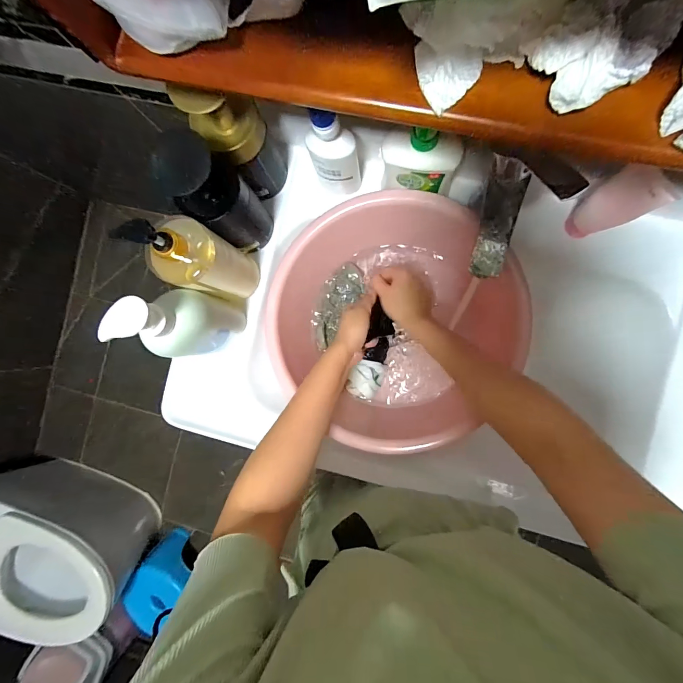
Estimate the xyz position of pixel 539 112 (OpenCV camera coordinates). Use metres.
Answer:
(0.139, -0.160, 0.241)

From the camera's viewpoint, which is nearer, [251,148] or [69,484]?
[251,148]

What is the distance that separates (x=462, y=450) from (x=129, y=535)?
1.585 metres

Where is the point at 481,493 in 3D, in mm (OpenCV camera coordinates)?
(211, 230, 519)

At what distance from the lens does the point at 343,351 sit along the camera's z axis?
41.3 cm

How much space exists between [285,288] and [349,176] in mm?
179

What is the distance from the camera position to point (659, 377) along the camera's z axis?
0.490 metres

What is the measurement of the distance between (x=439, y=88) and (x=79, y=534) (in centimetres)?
180.7

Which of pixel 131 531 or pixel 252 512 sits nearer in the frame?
pixel 252 512

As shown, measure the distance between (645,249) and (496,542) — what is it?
48.0 cm

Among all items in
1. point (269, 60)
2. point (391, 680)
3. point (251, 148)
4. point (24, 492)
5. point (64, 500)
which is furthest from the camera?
point (64, 500)

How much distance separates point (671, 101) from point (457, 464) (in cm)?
47.6

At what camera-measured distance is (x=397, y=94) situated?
0.253 m

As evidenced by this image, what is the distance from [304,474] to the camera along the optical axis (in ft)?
1.199

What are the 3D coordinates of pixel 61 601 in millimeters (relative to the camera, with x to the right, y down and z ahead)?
(-1051, 977, 1292)

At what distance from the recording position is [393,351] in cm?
57.7

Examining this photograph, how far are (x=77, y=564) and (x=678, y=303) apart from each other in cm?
194.2

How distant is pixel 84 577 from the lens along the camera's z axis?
134.4 centimetres

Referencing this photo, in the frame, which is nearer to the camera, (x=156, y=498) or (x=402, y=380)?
(x=402, y=380)

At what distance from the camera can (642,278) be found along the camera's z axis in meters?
0.510

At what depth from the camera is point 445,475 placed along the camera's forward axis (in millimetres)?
549

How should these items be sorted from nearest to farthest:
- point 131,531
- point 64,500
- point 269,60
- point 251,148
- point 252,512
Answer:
point 269,60, point 252,512, point 251,148, point 64,500, point 131,531

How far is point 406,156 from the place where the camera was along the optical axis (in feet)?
1.333
